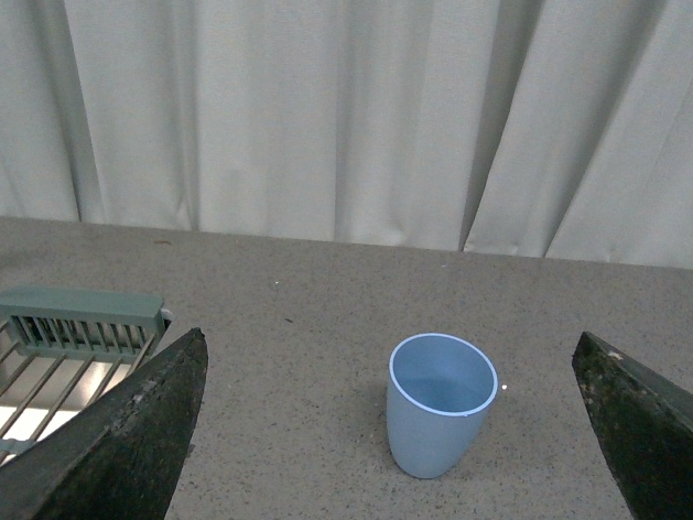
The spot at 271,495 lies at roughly 0.343 m from the camera.
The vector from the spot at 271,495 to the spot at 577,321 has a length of 0.423 m.
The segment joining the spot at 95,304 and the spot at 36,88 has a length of 0.306 m.
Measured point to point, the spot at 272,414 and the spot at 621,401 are 0.363 m apart.
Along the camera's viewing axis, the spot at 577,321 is 0.552 m out.
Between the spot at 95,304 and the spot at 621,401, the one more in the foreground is the spot at 621,401.
